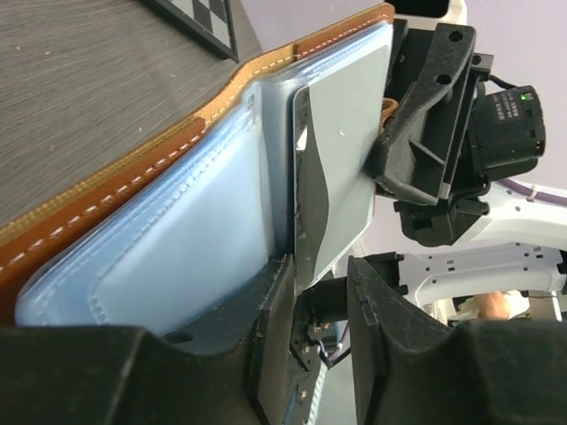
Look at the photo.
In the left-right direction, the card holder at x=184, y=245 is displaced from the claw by 0.030 m to the left.
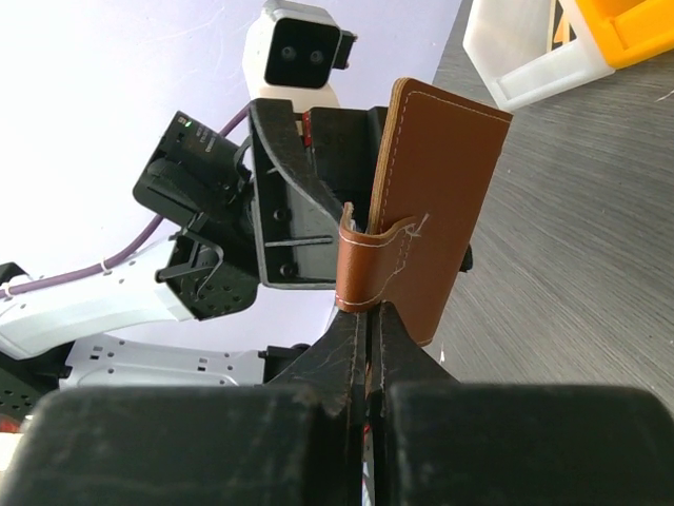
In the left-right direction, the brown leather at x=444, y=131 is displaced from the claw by 0.021 m to the right.
